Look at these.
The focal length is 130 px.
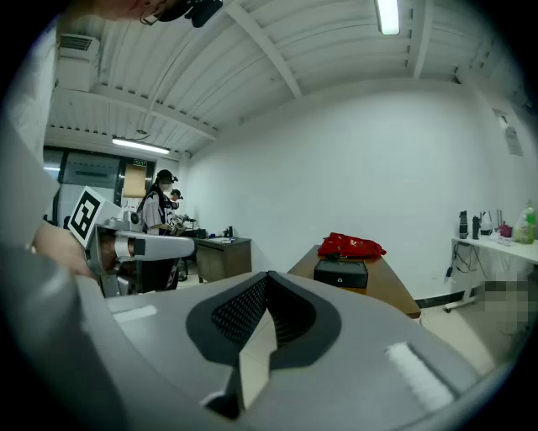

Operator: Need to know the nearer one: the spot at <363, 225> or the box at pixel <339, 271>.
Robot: The box at pixel <339, 271>.
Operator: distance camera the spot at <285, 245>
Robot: 4.9 feet.
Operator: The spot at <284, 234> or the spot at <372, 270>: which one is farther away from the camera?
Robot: The spot at <284, 234>.
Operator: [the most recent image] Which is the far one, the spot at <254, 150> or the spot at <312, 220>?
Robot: The spot at <254, 150>.
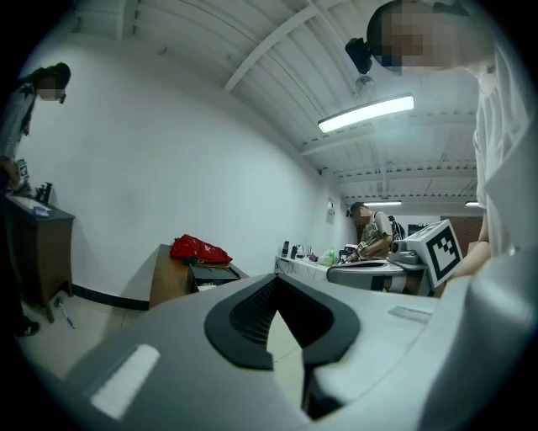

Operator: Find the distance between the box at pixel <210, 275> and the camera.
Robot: 1.8 feet.
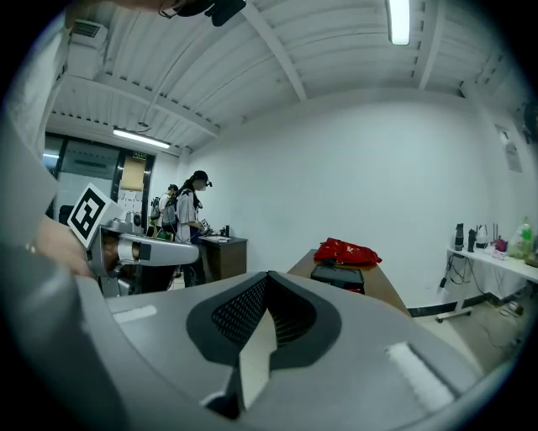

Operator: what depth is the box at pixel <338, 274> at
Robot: 1.7 feet.
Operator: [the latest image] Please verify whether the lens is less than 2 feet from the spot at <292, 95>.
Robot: No.
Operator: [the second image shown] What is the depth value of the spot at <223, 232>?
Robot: 4.5 feet.
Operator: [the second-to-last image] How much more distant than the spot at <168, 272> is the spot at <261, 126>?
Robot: 3.8 feet.
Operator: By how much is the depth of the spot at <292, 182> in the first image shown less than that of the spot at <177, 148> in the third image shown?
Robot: 4.4 feet.
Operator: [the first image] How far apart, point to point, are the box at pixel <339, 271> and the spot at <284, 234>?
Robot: 3.4 feet.
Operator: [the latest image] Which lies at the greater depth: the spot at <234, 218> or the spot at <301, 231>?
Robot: The spot at <234, 218>.
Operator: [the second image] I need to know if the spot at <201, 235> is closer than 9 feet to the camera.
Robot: Yes.
